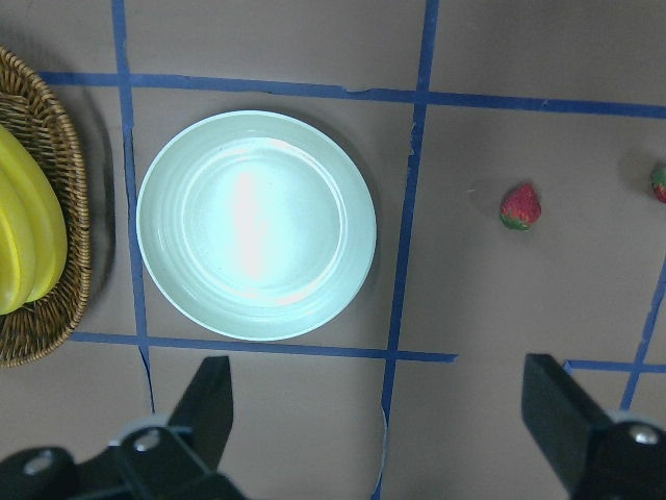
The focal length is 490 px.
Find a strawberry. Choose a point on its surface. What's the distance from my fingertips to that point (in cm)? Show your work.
Where the fingertips would meet: at (375, 366), depth ≈ 15.9 cm
Strawberry: at (521, 208), depth ≈ 39.2 cm
Forward = object depth - fingertip depth = 39.2 - 15.9 = 23.3 cm
Right of the fingertips ≈ 13.4 cm
Down from the fingertips ≈ -7.1 cm
Straight-line distance = √(forward² + right² + down²) = √(23.3² + 13.4² + (-7.1)²) = 27.8 cm
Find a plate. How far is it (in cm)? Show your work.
Pixel: (257, 226)
Edges: (137, 225), (375, 225)
Apparent span = 375 - 137 = 238 px
Real span ≈ 19.6 cm
Depth = focal length · real span / apparent span = 490 · 19.6 / 238 = 40.4 cm
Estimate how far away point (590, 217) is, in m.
0.420
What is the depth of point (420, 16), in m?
0.369
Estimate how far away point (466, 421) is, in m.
0.490
